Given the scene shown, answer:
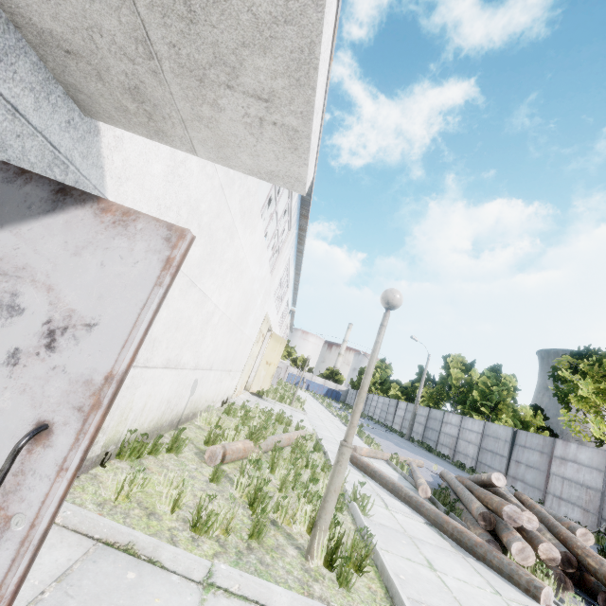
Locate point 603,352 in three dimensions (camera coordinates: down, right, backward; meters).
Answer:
(2.79, 16.88, -17.02)

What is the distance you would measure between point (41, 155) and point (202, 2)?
1400 millimetres

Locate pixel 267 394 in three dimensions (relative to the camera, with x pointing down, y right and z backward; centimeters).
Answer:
(577, -224, -1912)

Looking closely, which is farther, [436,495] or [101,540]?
[436,495]

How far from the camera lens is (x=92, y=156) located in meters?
2.09

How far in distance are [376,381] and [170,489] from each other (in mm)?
57457

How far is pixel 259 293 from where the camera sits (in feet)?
33.5

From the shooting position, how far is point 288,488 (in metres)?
5.04

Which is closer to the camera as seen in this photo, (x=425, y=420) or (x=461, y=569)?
(x=461, y=569)

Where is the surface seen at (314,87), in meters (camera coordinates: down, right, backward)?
(-0.83, 0.05, -1.17)

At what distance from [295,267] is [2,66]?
17227 millimetres

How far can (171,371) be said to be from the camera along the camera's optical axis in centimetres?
500

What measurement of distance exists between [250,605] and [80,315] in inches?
112

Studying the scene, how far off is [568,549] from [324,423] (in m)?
12.2

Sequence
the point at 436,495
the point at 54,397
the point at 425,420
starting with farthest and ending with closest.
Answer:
1. the point at 425,420
2. the point at 436,495
3. the point at 54,397

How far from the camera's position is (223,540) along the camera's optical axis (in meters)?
3.25

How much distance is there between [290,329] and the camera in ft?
146

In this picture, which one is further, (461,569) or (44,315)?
(461,569)

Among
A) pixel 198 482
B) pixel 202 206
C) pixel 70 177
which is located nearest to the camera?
pixel 70 177

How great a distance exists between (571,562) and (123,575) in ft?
25.7

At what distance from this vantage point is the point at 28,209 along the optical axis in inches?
50.2

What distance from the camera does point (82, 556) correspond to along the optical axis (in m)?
2.38

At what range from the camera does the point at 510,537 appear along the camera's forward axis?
536cm
